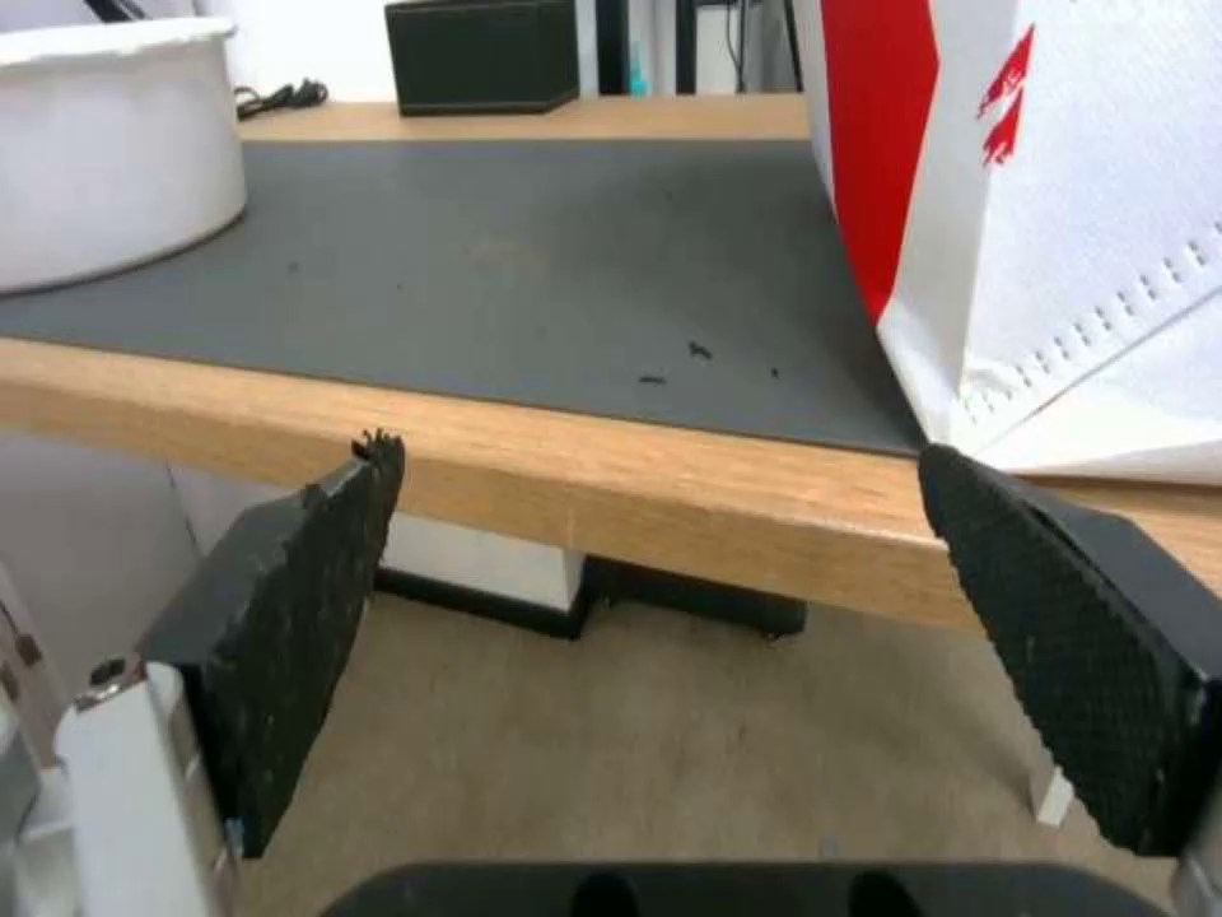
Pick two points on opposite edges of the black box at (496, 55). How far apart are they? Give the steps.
Actual span ≈ 22.8 cm
Edges: (392, 58), (575, 54)
Span in pixels = sqrt((575 - 392)^2 + (58 - 54)^2) = 183 px
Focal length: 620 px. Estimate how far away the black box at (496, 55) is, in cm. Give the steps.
Distance from the camera = focal length * actual span / span in pixels = 620 * 22.8 / 183 = 77.2 cm
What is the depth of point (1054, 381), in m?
0.178
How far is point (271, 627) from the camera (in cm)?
8.3
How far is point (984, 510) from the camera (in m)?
0.107
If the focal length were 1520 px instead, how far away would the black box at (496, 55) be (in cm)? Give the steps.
Distance from the camera = focal length * actual span / span in pixels = 1520 * 22.8 / 183 = 189.4 cm
